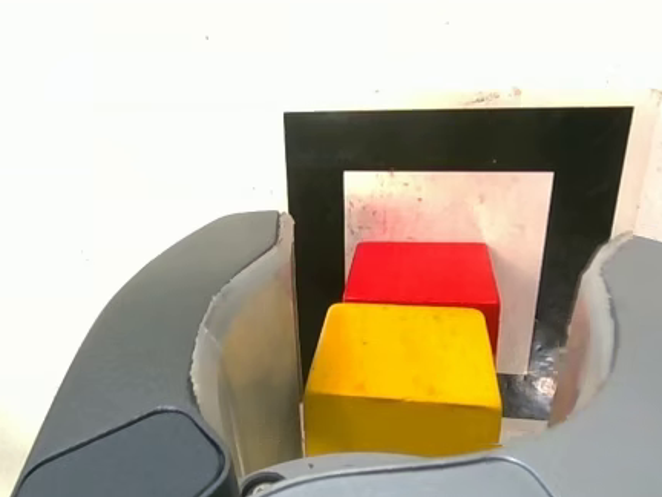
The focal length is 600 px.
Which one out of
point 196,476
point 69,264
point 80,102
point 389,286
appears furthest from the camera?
point 69,264

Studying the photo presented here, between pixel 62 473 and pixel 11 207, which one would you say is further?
pixel 11 207

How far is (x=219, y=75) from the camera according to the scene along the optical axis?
18.3 cm

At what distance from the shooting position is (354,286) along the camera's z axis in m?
0.17

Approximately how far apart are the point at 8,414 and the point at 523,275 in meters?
0.22

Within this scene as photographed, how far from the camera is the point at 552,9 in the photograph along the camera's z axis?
0.17 m

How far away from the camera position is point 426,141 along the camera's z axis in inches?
7.20

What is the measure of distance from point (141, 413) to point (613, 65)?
0.16 metres

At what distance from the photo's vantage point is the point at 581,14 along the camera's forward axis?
165 mm

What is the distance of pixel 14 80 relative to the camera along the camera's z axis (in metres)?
0.19

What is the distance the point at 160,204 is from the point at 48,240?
0.159ft

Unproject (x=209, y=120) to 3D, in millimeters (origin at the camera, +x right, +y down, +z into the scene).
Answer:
(-39, -40, 189)

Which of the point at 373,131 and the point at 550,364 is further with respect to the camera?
the point at 550,364

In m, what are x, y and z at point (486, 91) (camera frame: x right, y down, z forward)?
(0.044, -0.044, 0.175)

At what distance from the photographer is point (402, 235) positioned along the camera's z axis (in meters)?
0.20

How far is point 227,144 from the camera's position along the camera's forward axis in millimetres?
191

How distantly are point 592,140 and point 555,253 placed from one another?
3.6cm

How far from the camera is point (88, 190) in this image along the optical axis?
0.20 m

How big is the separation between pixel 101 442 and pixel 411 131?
13.8 cm

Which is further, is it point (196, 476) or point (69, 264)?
point (69, 264)

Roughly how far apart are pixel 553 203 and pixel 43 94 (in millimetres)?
166

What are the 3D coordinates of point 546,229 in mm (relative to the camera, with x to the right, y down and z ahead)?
(65, -6, 188)

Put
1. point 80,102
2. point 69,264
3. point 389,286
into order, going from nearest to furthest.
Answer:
point 389,286 → point 80,102 → point 69,264
